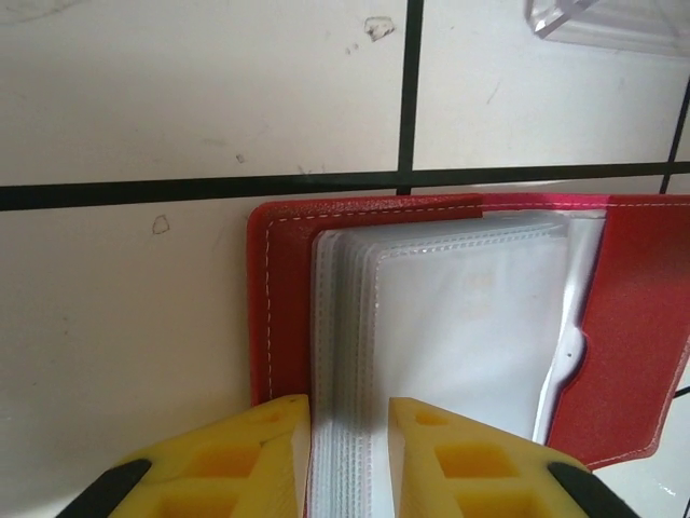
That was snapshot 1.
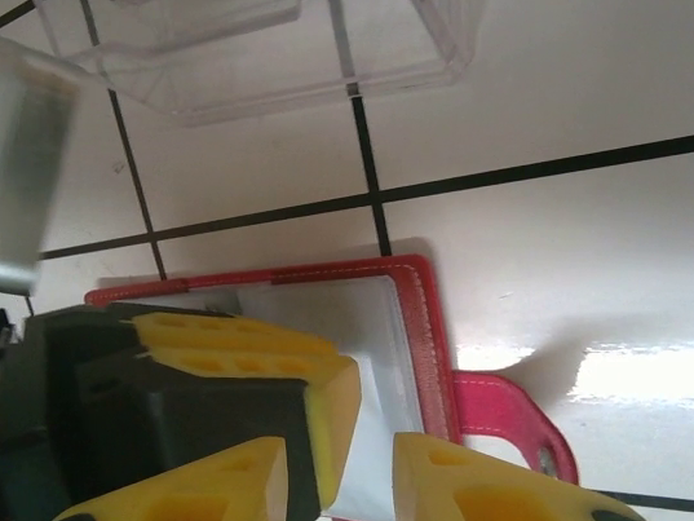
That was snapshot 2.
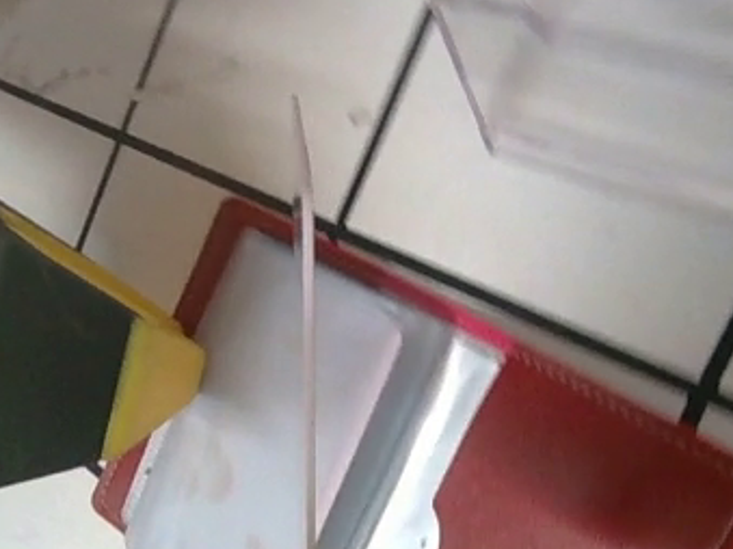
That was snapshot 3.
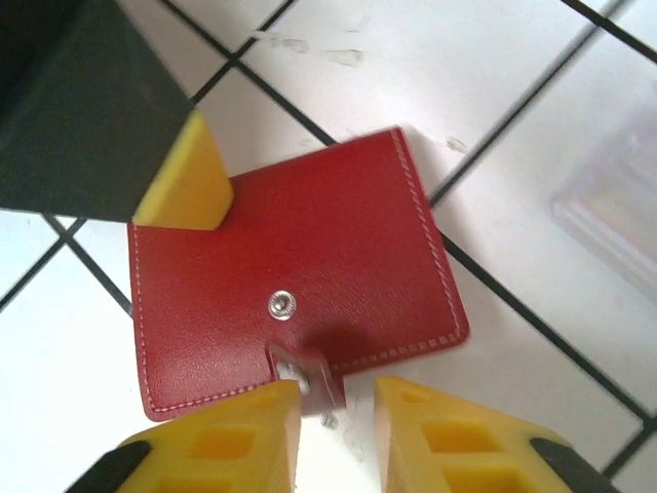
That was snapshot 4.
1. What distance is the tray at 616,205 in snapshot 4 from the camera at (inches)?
5
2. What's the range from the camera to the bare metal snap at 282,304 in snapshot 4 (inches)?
5
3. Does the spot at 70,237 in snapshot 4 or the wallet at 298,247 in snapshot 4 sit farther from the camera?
spot at 70,237 in snapshot 4
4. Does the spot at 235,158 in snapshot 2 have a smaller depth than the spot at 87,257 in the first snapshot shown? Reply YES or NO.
NO
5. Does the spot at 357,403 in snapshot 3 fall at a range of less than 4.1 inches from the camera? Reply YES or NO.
NO
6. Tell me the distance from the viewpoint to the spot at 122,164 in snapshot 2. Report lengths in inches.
8
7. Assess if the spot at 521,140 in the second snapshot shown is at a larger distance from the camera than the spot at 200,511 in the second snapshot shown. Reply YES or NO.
YES
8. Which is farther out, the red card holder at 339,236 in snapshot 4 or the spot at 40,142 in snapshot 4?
red card holder at 339,236 in snapshot 4
